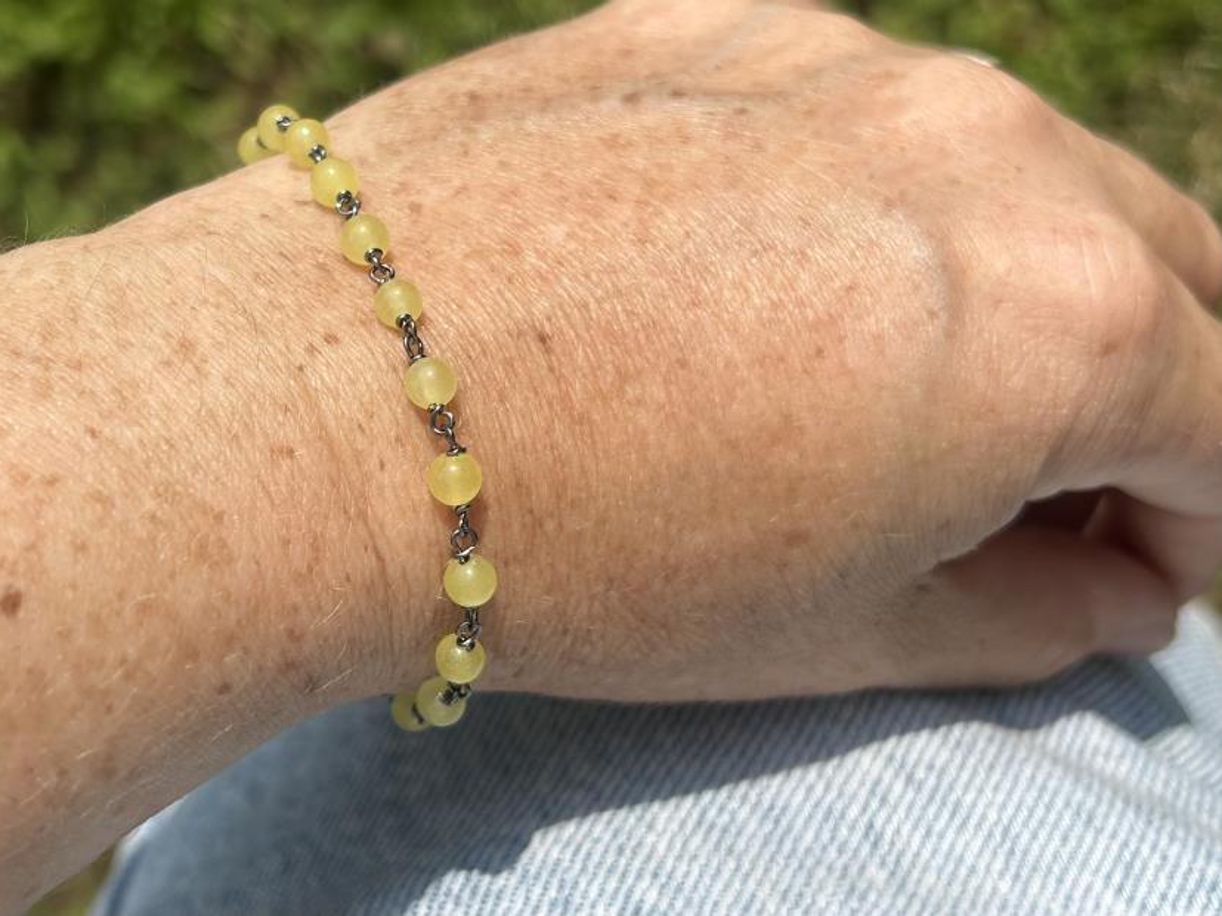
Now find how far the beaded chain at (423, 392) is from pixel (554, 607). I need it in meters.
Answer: 0.03
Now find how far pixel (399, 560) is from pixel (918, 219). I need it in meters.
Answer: 0.07
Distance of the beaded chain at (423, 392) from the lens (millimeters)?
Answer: 207
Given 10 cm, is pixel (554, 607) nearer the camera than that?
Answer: No.
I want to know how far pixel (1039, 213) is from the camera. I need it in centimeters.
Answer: 22
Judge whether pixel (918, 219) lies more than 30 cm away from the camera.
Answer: No.
